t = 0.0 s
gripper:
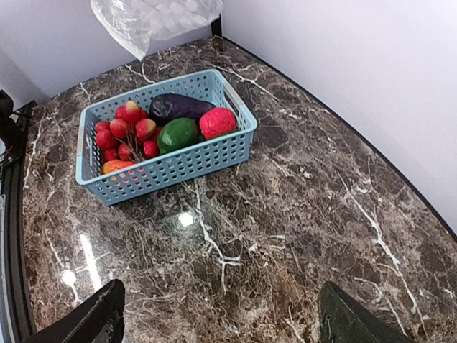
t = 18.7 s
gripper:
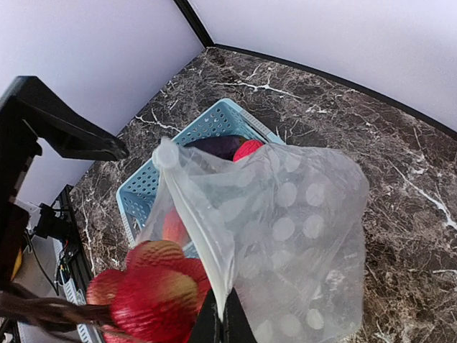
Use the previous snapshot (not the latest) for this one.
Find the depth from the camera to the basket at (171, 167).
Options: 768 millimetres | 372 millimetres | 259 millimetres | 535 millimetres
372 millimetres
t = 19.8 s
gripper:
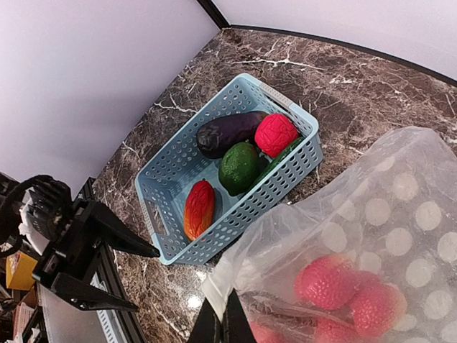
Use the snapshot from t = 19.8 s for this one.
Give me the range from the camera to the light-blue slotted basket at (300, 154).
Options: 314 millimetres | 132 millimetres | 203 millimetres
314 millimetres
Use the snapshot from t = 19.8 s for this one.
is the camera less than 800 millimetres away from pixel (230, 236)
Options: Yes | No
Yes
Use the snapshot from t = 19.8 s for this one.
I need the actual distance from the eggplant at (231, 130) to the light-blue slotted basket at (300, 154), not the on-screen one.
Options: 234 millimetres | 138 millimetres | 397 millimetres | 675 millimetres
138 millimetres
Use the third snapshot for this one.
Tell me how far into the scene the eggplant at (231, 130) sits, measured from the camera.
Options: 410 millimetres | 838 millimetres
410 millimetres
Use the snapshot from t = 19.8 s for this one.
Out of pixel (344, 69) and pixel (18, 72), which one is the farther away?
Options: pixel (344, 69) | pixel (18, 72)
pixel (18, 72)
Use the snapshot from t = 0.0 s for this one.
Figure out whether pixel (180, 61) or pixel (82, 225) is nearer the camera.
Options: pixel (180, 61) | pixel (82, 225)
pixel (82, 225)
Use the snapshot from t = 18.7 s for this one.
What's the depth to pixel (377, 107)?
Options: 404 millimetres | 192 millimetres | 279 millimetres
404 millimetres
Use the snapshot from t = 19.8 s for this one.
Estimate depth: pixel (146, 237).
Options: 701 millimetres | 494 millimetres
494 millimetres
